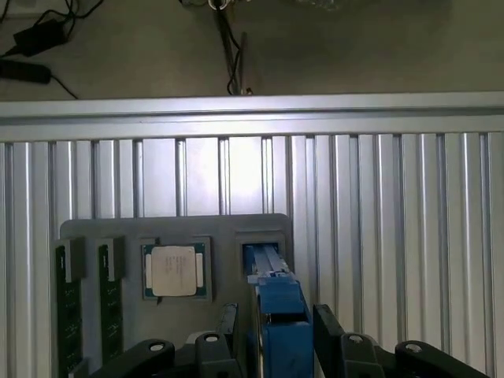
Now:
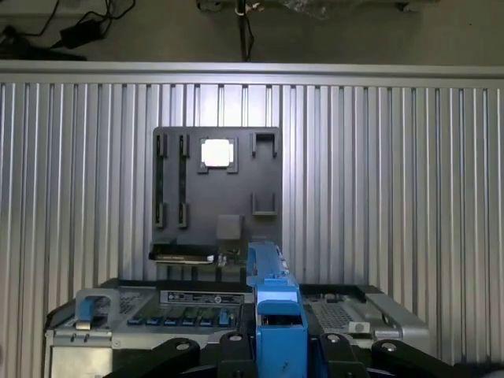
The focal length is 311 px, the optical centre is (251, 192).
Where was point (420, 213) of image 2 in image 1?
out of view
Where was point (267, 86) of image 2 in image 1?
[263, 137]
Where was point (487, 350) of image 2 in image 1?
out of view
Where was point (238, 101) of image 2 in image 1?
[212, 166]
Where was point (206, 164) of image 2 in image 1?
[155, 293]
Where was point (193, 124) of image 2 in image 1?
[133, 213]
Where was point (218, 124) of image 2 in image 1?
[178, 210]
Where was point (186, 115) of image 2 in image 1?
[120, 196]
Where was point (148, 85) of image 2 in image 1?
[52, 142]
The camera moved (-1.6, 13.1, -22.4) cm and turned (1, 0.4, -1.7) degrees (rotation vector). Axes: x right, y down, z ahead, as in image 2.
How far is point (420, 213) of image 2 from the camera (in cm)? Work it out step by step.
In image 1: out of view, so can't triangulate
Estimated depth ~ 50.2 cm
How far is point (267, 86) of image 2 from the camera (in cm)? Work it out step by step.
In image 1: (263, 137)
Lens distortion: small
Without the rotation = (263, 137) rotated by (-1, -0.4, 1.7) degrees = (262, 143)
Disparity in y = 143 - 86 = 57 px
Pixels from centre = 143 - 192 = -49 px
Depth = (focal length * move down - pixels from centre * move ahead) / disparity = (311 * 13.1 - (-49) * (-22.4)) / 57 = (4074.1 - 1097.6) / 57 = 2976.5 / 57 = 52.2 cm
